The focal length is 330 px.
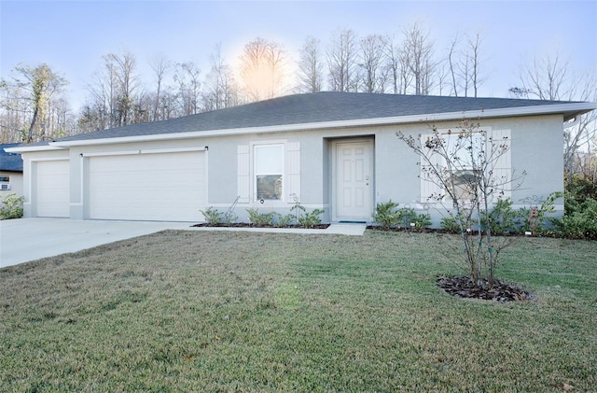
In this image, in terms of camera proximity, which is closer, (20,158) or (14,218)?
(14,218)

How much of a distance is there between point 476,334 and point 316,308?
1.28 metres

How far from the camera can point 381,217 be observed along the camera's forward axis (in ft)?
25.4

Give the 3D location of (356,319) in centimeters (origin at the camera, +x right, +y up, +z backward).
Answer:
(48, -102, -273)

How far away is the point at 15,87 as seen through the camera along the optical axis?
22984 millimetres

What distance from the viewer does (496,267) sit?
4.44m

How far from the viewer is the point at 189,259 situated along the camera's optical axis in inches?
197

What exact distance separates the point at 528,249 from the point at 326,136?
16.2 feet

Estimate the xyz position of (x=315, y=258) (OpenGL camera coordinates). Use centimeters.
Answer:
(26, -94, -501)

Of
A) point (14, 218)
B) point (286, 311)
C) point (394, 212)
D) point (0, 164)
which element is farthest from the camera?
point (0, 164)

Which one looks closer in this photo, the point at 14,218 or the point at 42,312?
the point at 42,312

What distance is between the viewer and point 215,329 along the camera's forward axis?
2.60m

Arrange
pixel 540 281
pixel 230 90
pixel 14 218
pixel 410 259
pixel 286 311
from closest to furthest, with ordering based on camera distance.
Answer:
1. pixel 286 311
2. pixel 540 281
3. pixel 410 259
4. pixel 14 218
5. pixel 230 90

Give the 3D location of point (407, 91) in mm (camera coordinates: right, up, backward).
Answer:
(6642, 6386, -20125)

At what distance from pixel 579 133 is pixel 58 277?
778 inches

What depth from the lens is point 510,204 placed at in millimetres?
7180

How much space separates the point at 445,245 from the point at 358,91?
640 inches

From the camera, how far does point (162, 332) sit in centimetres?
252

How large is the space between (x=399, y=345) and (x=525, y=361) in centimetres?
76

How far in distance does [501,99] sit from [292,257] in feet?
22.4

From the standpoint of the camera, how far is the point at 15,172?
14.0 metres

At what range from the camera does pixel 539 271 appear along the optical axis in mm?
4273

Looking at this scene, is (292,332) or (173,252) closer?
(292,332)
